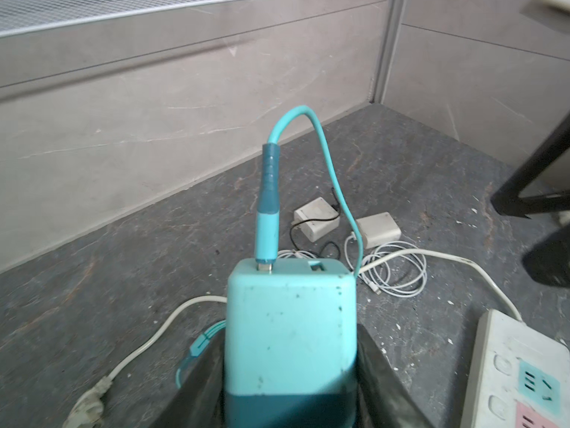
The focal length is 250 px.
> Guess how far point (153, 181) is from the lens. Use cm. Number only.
50.1
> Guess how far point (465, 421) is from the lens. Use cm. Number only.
25.6
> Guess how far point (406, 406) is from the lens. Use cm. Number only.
6.5
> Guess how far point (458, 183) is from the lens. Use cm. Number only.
49.2
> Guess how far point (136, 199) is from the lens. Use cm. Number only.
49.8
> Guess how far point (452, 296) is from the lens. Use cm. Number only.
35.0
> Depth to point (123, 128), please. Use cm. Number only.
42.0
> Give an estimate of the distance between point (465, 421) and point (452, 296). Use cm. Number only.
13.9
